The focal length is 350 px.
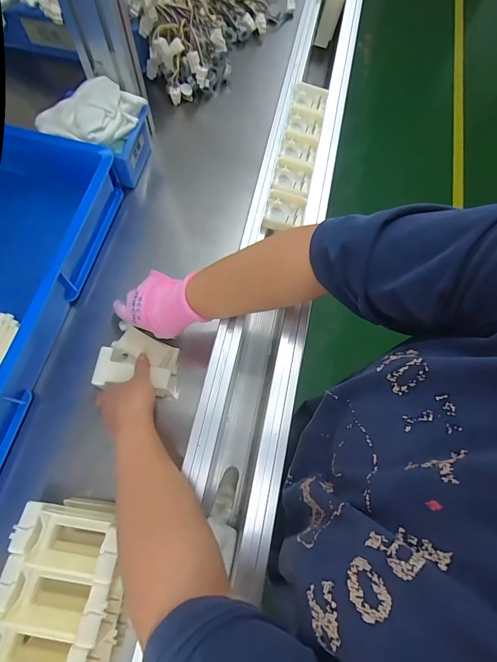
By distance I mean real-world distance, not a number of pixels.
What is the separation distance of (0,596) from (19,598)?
2.8cm

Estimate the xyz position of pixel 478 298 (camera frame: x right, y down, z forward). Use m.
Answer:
(0.141, -0.020, 0.213)

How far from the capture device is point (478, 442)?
18.8cm

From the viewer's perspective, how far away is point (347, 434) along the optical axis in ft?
0.866

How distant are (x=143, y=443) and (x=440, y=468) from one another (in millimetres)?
256

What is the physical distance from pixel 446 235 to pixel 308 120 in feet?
1.238

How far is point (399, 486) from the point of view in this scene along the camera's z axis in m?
0.213

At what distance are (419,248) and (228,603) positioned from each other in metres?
0.274

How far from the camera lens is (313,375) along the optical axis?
1.272 meters

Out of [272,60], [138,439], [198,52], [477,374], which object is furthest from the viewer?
[272,60]

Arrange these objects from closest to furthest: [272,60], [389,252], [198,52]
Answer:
[389,252] → [198,52] → [272,60]

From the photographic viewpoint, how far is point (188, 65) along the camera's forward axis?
0.681 meters

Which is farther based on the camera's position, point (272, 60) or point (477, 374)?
point (272, 60)

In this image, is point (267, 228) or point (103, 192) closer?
point (267, 228)

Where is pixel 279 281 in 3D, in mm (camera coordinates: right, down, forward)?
(31, -50, 347)

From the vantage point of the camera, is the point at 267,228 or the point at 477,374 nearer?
the point at 477,374

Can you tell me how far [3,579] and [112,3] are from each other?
72.5 centimetres

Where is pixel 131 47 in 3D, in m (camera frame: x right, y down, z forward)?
(-0.180, -0.438, 0.537)

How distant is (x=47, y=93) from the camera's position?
2.580ft

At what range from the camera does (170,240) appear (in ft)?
2.014

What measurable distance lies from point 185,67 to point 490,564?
850mm

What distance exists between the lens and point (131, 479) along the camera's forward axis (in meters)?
0.307

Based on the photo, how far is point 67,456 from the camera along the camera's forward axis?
0.527 metres
